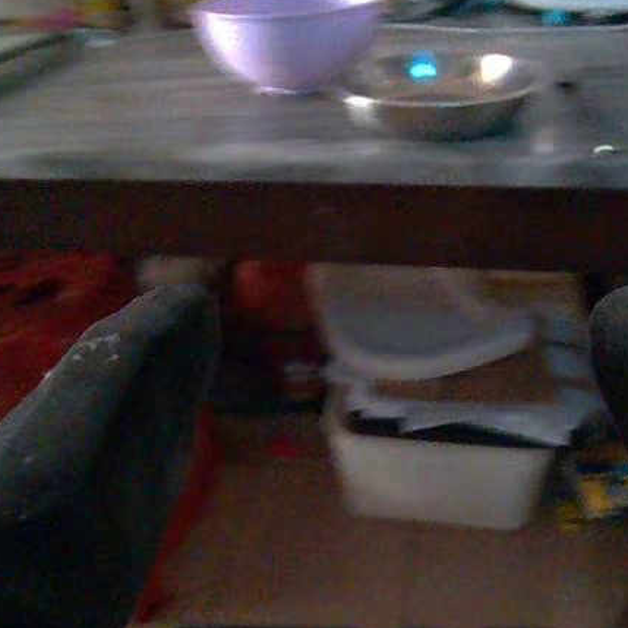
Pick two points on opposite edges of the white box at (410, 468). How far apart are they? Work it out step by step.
Actual size ~ 30.6 cm
Endpoints: (332, 447), (536, 504)
Size in the image = sqrt((536 - 332)**2 + (504 - 447)**2) = 212 px
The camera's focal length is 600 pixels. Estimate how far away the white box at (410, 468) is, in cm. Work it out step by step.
Depth = focal length * actual size / size in the image = 600 * 30.6 / 212 = 86.6 cm
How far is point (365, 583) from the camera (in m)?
0.852
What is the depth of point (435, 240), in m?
0.360
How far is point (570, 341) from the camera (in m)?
0.856
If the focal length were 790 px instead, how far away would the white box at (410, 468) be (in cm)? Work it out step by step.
Depth = focal length * actual size / size in the image = 790 * 30.6 / 212 = 114.0 cm
